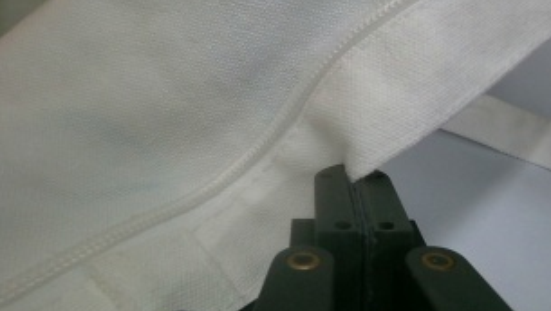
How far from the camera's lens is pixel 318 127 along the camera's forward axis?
10.1 centimetres

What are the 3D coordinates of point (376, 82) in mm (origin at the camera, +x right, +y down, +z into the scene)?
(24, -17, 90)

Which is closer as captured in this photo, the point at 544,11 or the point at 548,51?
the point at 544,11

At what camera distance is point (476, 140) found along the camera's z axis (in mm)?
182

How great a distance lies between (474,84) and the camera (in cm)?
8.7

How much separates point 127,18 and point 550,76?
23.2cm

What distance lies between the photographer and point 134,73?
0.126 metres

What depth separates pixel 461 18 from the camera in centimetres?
8.7

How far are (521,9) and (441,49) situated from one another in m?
0.022

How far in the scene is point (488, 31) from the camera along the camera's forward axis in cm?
8.7

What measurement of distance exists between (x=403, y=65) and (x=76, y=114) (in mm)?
102

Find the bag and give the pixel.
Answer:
(353, 150)

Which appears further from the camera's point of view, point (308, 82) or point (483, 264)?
point (483, 264)

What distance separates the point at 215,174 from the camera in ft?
0.391

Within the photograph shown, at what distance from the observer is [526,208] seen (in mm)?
164

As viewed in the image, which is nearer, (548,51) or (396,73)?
(396,73)

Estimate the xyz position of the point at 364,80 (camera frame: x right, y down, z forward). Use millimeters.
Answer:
(21, -18, 91)
